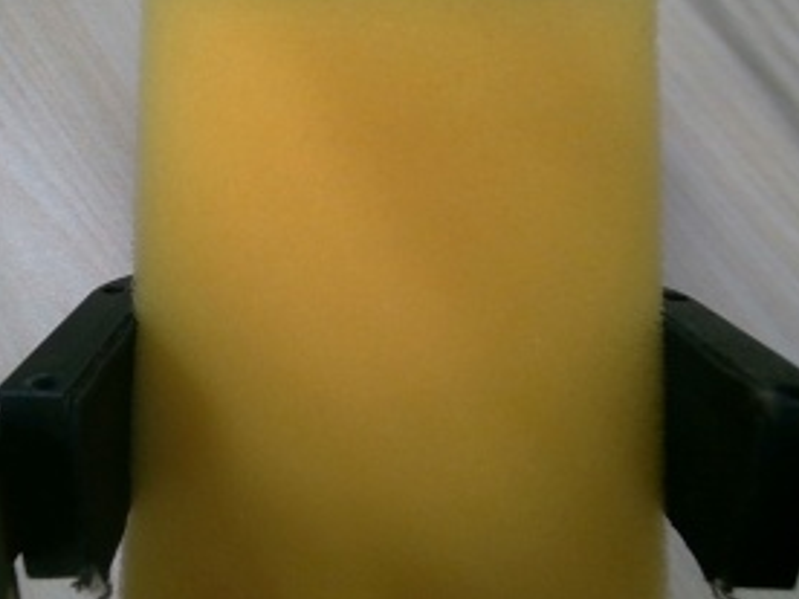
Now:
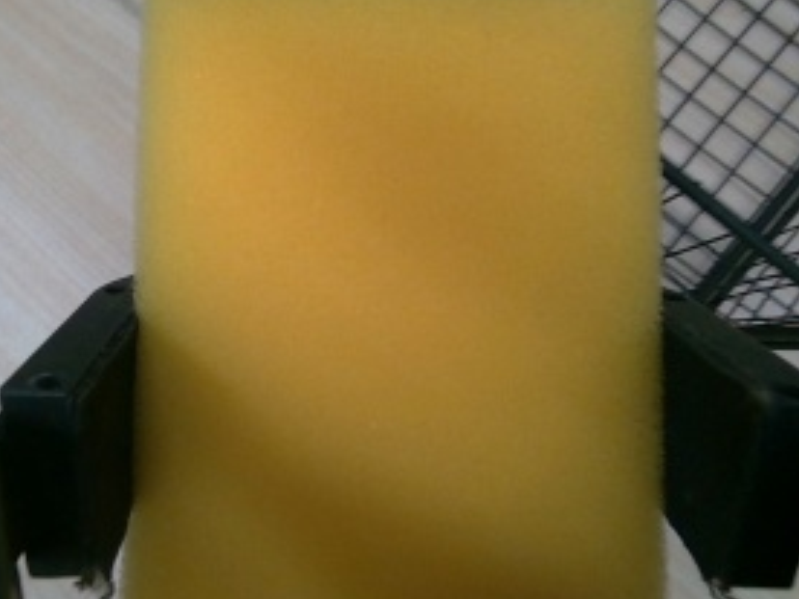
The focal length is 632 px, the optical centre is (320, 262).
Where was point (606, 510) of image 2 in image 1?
moved
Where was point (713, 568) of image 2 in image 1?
on the gripper
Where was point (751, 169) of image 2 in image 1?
out of view
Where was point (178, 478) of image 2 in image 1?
moved
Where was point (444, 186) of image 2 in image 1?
moved
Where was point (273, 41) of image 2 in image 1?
moved
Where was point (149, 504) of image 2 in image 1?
moved
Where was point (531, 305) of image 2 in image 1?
moved
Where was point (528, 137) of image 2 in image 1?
moved
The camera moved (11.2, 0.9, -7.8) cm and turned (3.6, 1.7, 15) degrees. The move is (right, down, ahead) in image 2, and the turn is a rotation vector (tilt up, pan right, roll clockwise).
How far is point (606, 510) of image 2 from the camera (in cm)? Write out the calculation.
Same point in image 1: it moved, so can't triangulate
Depth by eye ≈ 7.7 cm
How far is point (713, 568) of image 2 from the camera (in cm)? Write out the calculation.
Same point in image 1: it moves with the camera, so can't triangulate
Depth by eye ≈ 7.0 cm
